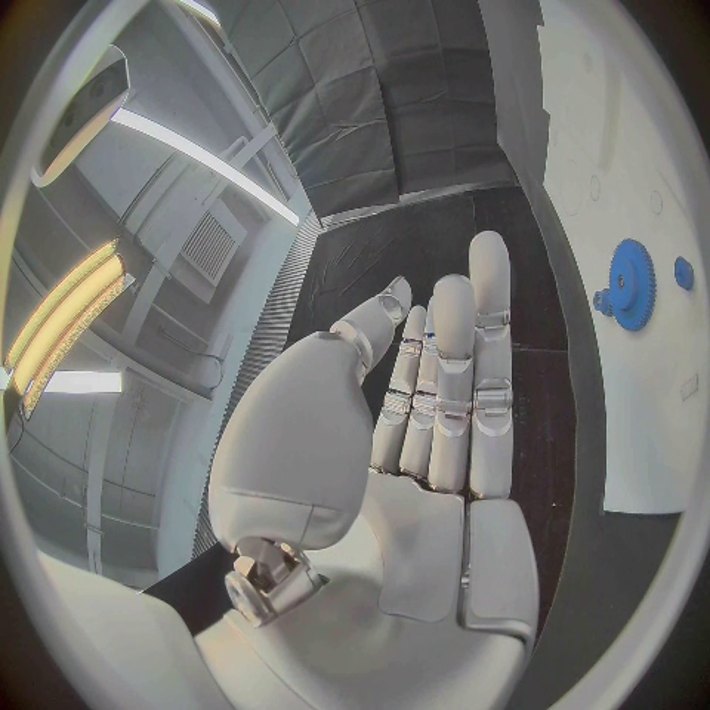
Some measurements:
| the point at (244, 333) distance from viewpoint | 1.37 metres. |
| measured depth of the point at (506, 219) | 0.72 metres. |
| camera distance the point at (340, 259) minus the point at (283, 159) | -0.68 metres. |
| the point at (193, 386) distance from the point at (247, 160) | 1.65 metres. |
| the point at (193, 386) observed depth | 1.29 metres. |
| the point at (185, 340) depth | 1.32 metres. |
